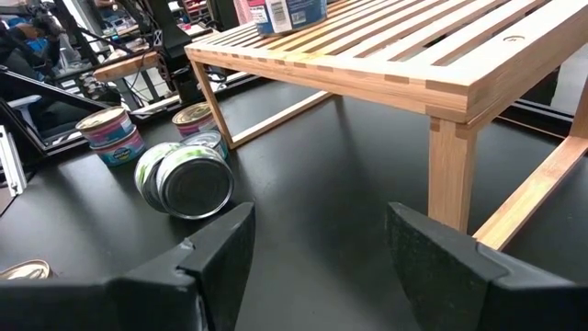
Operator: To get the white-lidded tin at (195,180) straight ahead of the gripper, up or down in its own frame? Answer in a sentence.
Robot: Move the gripper down.
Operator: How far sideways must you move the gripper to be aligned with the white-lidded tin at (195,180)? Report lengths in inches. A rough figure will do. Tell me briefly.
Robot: For the white-lidded tin at (195,180): 5 inches left.
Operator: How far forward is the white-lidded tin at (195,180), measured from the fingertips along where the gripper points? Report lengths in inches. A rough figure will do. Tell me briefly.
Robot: Around 8 inches to go.
